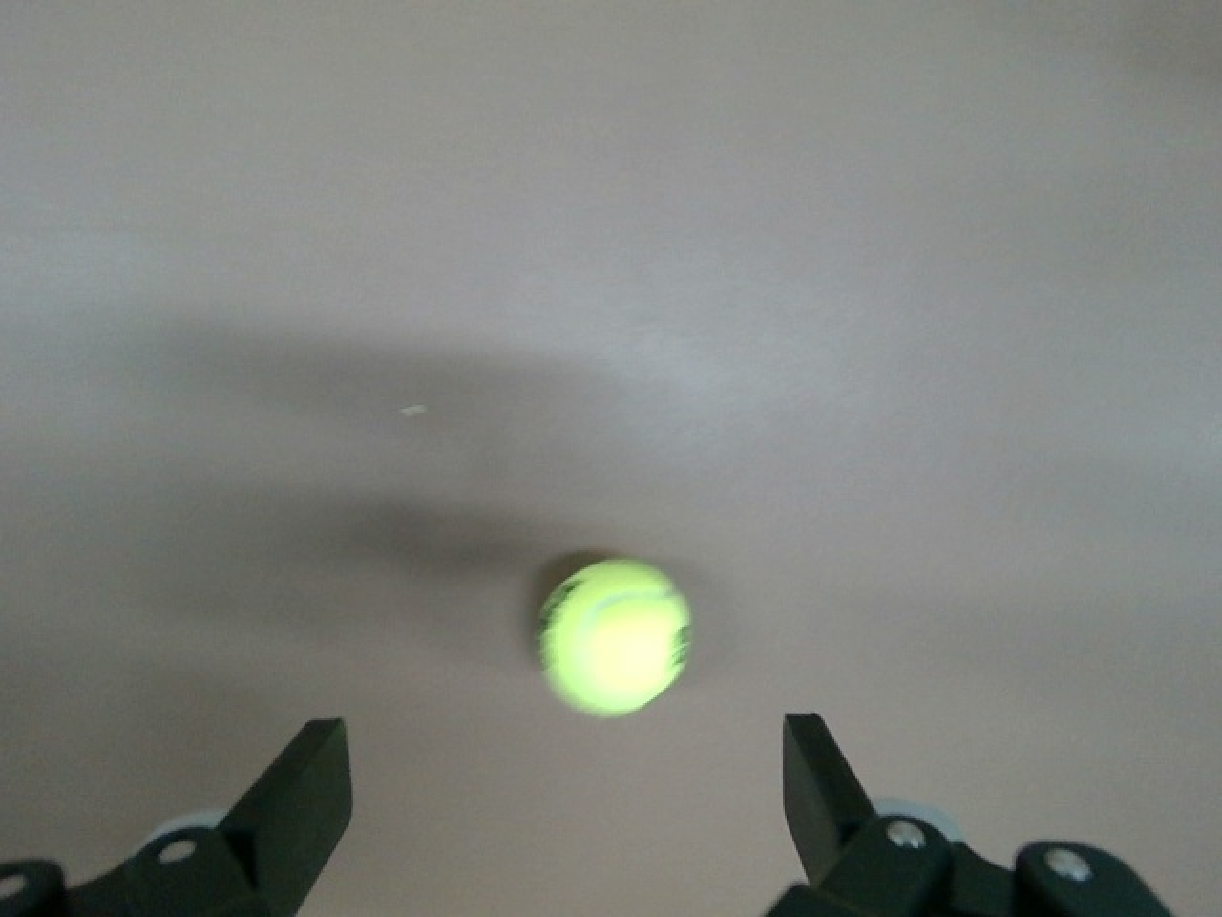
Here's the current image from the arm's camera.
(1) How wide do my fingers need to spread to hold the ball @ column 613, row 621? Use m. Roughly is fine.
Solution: 0.07 m
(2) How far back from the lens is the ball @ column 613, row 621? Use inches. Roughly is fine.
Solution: 13 in
